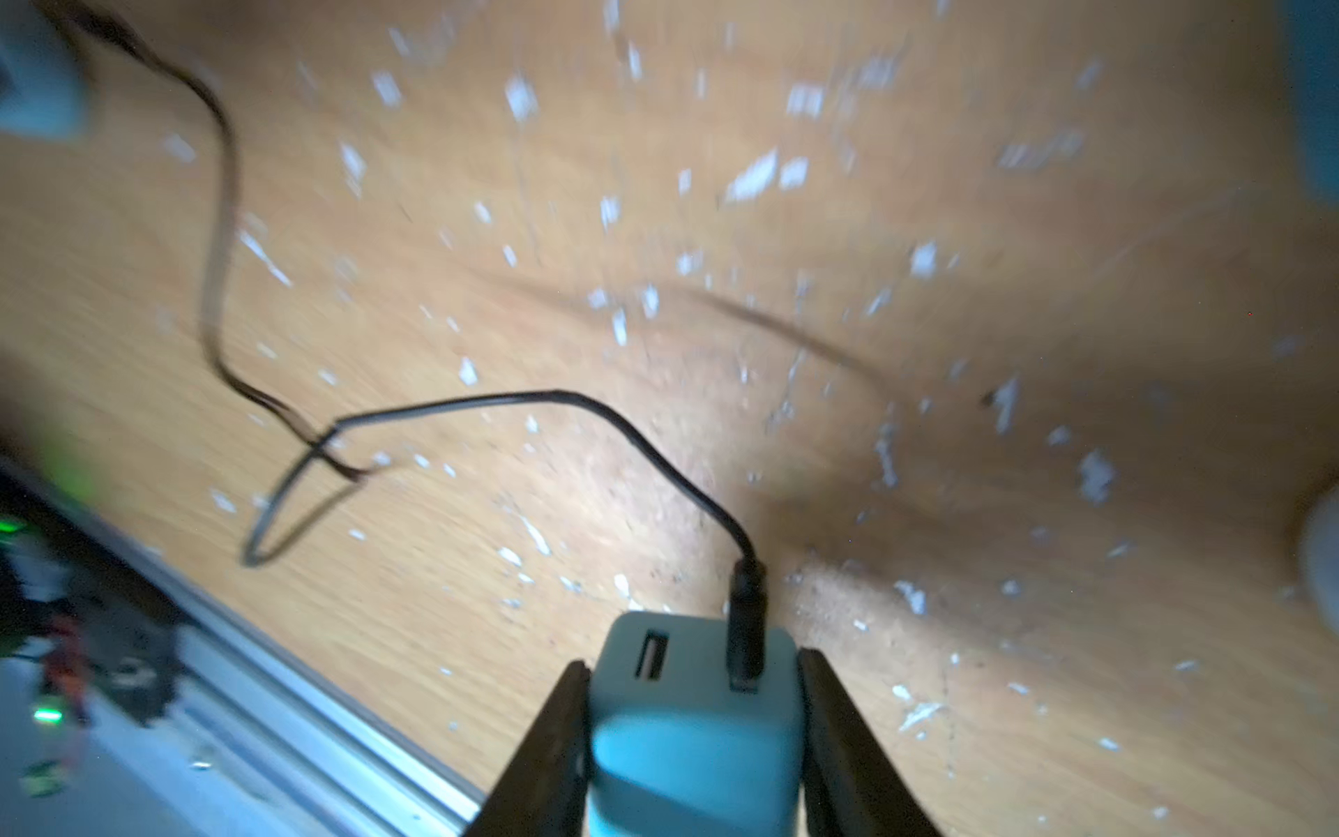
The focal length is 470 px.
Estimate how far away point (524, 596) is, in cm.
16.6
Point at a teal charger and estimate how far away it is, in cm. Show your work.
Pixel: (694, 748)
Endpoints: (590, 724), (804, 725)
Size in the image = √((804 − 590)² + (725 − 724)²) = 214 px
True size ≈ 3.4 cm
Depth = focal length × true size / size in the image = 470 × 3.4 / 214 = 7.5 cm
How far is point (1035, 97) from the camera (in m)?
0.102
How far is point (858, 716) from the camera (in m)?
0.074
